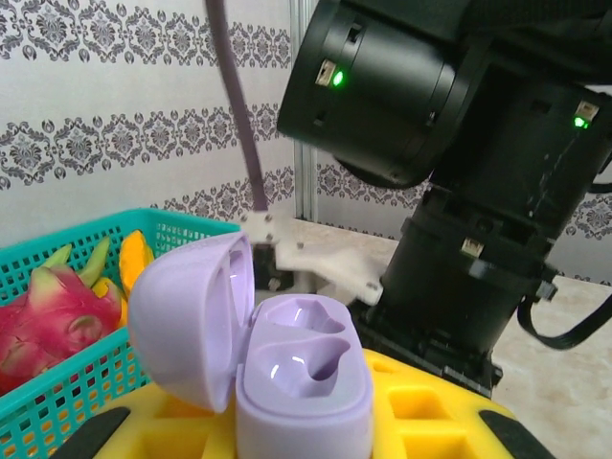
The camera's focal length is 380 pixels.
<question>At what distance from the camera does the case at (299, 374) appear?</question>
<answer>6.4 centimetres or so.</answer>
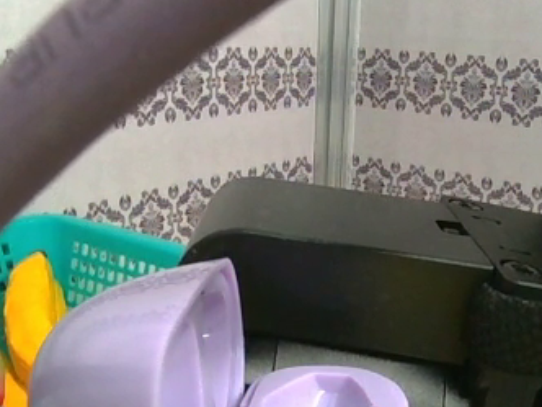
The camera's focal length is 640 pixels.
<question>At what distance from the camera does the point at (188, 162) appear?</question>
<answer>68.0 centimetres or so.</answer>
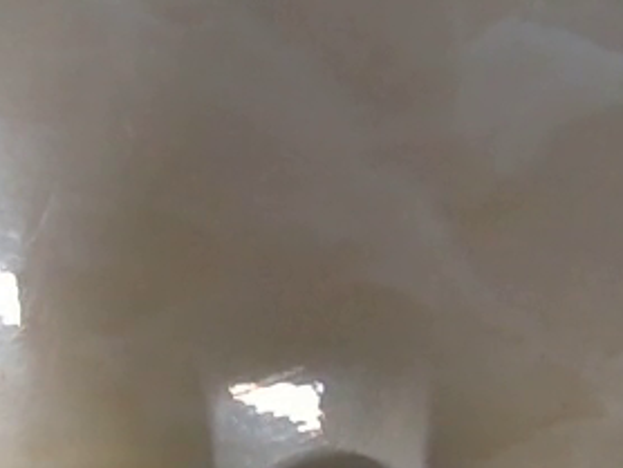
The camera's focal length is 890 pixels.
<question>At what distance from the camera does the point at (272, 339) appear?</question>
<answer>8.7 centimetres or so.</answer>
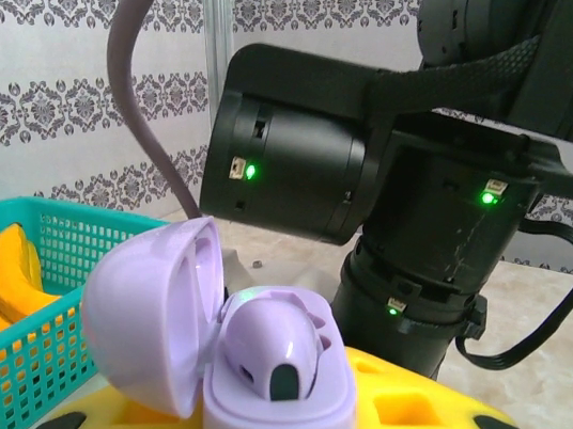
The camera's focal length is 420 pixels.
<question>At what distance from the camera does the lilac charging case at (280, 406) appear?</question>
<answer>5.4 centimetres or so.</answer>
